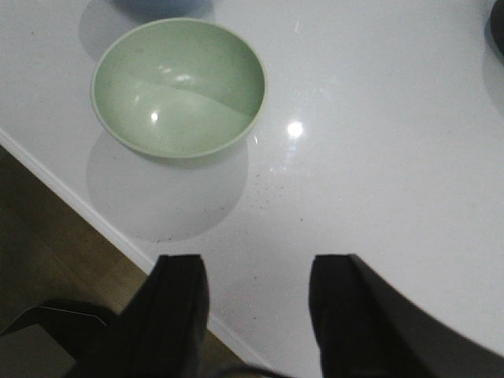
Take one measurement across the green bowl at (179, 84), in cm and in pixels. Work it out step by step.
Physical size ≈ 12.9 cm
Opposite edges: (91, 88), (264, 88)
Size in the image = 264 − 91 = 173 px
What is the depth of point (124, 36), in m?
0.306
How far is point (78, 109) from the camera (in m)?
0.351
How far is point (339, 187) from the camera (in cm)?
33.4
